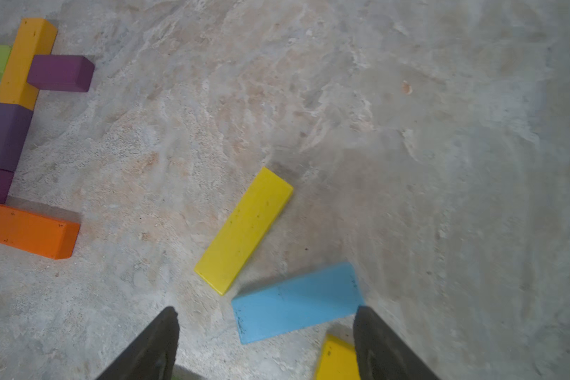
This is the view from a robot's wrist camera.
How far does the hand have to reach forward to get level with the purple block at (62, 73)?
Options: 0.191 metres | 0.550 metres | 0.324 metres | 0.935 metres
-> 0.191 metres
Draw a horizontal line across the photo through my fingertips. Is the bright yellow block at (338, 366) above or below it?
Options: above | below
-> below
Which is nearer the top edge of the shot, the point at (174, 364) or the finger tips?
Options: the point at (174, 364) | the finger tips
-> the finger tips
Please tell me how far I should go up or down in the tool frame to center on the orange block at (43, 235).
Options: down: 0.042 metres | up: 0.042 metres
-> down: 0.042 metres
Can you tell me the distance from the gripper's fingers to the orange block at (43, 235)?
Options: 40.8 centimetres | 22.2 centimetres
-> 22.2 centimetres
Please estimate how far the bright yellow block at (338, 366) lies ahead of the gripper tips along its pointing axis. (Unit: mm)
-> 24 millimetres
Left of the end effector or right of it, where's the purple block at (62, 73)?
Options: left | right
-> left
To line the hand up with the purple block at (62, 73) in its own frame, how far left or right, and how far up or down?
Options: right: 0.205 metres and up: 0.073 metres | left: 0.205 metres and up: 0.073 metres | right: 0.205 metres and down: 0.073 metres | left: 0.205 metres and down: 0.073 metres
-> left: 0.205 metres and up: 0.073 metres
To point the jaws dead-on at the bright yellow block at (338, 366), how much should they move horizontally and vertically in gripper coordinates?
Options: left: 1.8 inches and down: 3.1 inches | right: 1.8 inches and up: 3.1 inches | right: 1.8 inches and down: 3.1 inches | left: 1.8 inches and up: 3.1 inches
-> right: 1.8 inches and down: 3.1 inches
